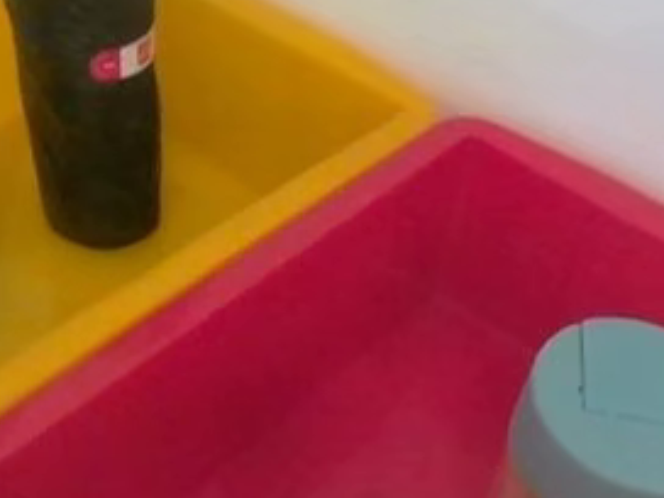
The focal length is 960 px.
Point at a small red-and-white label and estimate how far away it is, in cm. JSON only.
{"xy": [133, 59], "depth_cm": 28.2}
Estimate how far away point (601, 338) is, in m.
0.213
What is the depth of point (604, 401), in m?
0.202
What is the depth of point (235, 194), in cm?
35.3
